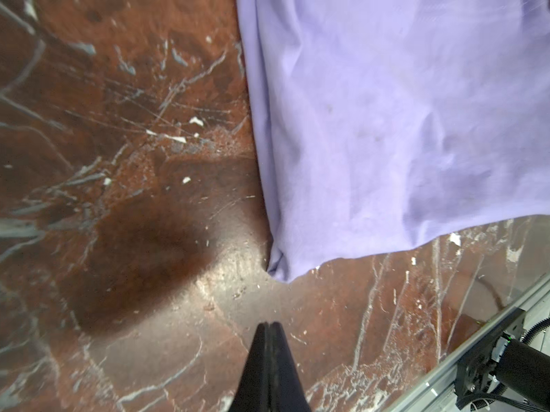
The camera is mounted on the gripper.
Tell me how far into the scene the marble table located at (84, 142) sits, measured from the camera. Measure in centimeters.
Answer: 8.7 centimeters.
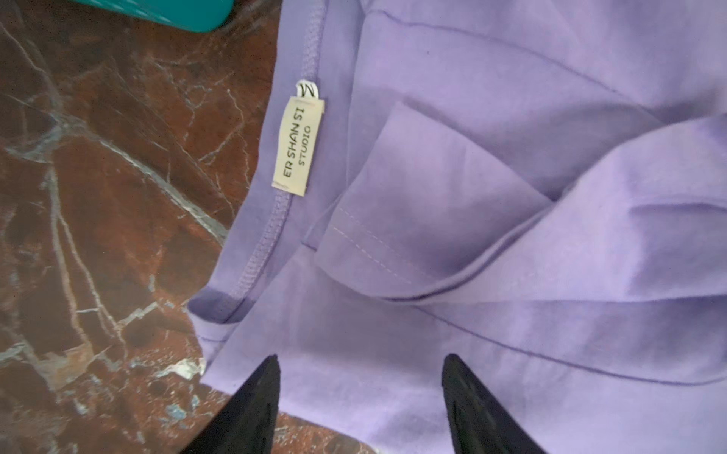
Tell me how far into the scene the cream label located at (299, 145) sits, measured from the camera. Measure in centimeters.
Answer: 11.3 centimeters.
